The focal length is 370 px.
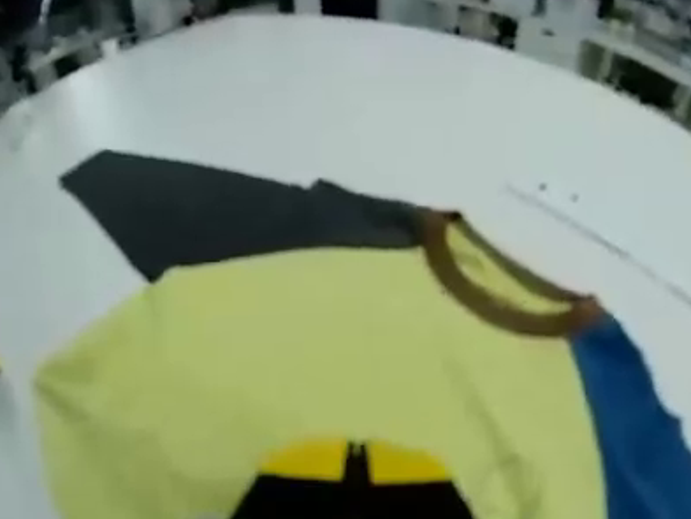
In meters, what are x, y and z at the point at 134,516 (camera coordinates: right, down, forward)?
(-0.101, 0.121, 0.122)

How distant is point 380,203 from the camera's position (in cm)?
29.3

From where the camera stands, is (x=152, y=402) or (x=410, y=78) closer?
(x=152, y=402)

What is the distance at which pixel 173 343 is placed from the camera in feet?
0.668

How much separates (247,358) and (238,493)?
0.078 m

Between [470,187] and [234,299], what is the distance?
0.746 ft

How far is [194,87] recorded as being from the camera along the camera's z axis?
1.910 ft

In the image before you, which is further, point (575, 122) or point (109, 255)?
point (575, 122)

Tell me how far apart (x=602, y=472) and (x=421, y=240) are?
197 mm

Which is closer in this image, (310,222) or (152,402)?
(152,402)

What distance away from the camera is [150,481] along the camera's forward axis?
14.0 cm

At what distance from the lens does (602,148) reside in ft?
1.298

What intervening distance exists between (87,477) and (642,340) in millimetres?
355

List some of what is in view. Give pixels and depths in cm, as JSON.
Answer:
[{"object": "collar", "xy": [491, 287], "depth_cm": 22.9}]

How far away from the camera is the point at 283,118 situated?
0.436 meters

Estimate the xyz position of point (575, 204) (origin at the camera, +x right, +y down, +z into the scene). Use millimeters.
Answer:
(221, -54, 303)

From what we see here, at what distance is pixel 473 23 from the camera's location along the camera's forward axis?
2.419 m

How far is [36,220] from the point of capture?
322 mm
